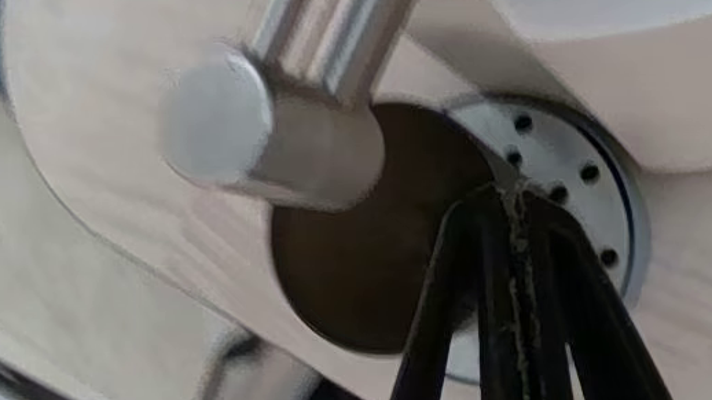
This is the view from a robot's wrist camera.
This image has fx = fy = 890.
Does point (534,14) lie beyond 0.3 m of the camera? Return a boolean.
False

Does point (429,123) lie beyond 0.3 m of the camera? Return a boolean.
False

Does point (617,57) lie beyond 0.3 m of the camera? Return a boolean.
False

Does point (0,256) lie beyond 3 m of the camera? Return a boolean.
False

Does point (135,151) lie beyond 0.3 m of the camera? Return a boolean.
True

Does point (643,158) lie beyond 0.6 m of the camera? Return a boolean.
False

